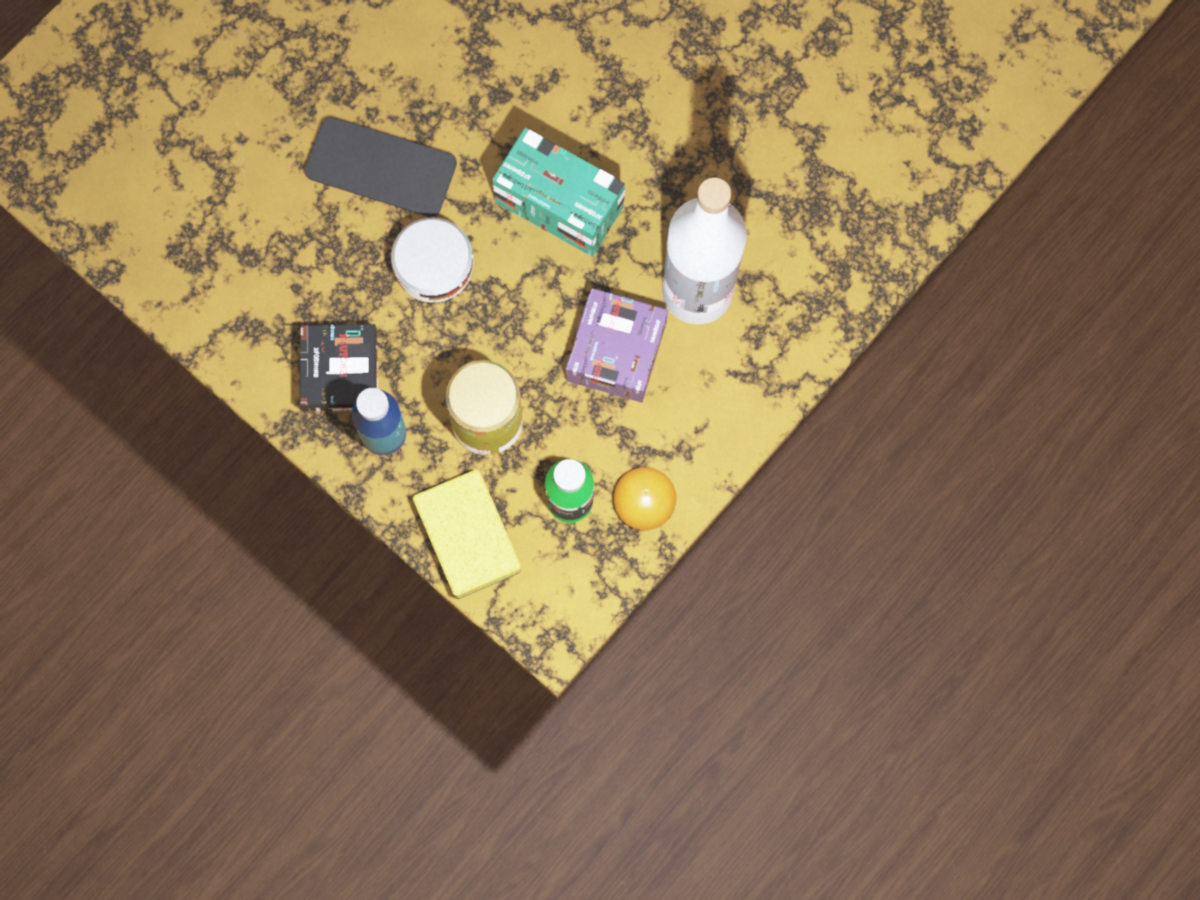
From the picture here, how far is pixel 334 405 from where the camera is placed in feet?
7.428

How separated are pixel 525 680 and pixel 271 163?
0.845 metres

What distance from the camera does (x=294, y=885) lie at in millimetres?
2810

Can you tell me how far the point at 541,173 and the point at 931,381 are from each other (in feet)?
2.920

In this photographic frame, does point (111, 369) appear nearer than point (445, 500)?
No

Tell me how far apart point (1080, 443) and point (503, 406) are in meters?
1.077

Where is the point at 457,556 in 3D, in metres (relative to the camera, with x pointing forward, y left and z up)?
(2.222, 0.145, -0.108)

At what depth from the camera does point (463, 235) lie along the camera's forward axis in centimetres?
229.5

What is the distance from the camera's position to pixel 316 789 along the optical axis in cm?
283.8

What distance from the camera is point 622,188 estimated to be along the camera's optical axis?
7.440 feet

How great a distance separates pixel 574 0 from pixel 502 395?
493mm

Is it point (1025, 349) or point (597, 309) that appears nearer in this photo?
point (597, 309)

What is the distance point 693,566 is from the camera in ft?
9.542

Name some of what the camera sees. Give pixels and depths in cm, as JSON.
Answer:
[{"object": "bottle", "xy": [379, 422], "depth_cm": 217.2}, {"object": "phone", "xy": [380, 166], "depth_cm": 233.9}]

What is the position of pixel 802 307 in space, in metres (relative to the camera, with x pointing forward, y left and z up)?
(2.316, -0.215, 0.151)

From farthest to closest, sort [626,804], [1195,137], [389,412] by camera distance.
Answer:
[1195,137] → [626,804] → [389,412]

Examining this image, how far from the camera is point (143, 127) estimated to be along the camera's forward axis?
2.355 m

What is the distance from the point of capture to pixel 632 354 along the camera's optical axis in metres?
2.250
